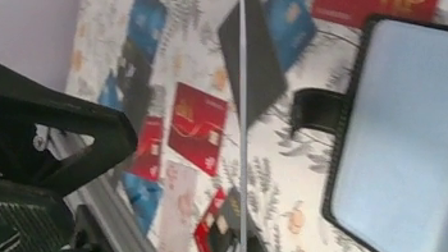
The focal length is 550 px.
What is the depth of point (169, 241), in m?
0.435
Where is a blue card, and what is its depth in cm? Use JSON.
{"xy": [292, 31], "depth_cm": 31.8}
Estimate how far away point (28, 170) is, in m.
0.218
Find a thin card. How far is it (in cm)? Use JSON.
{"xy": [199, 115], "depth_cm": 40.9}
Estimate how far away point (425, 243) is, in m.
0.214
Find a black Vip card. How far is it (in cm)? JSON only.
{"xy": [266, 86], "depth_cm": 33.6}
